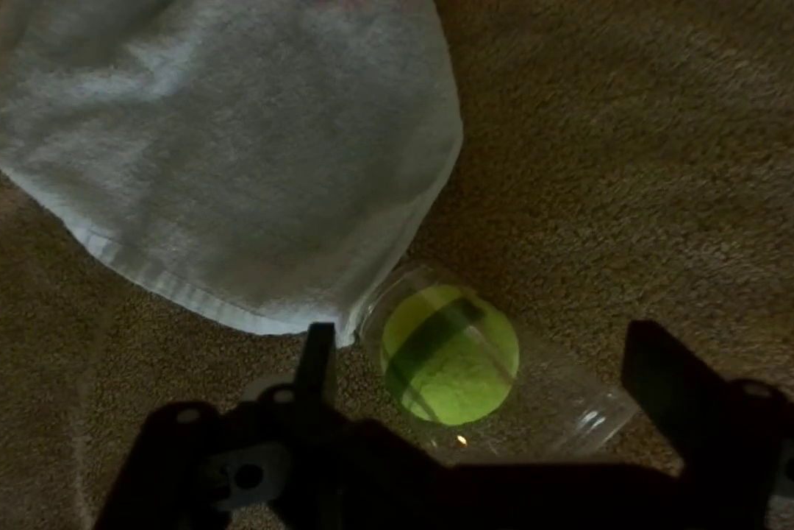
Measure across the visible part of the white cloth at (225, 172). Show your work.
Actual span ≈ 25.8 cm
Opposite edges: (4, 172), (449, 172)
Span in the image = 449 - 4 = 445 px
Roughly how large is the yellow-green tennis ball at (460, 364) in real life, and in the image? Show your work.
Actual span ≈ 6.3 cm
Opposite edges: (388, 318), (507, 395)
Span in the image = sqrt((507 - 388)^2 + (395 - 318)^2) = 142 px
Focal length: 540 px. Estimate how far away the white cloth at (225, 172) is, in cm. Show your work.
Depth = focal length * actual span / span in the image = 540 * 25.8 / 445 = 31.3 cm
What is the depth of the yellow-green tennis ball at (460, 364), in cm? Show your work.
Depth = focal length * actual span / span in the image = 540 * 6.3 / 142 = 24.0 cm
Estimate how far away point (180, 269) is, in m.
0.324
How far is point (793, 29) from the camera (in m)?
0.258
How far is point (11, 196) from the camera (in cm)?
37.4
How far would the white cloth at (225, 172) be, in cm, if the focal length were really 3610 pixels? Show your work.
Depth = focal length * actual span / span in the image = 3610 * 25.8 / 445 = 209.3 cm
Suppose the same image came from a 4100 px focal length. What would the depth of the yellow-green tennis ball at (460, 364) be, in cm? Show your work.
Depth = focal length * actual span / span in the image = 4100 * 6.3 / 142 = 181.9 cm
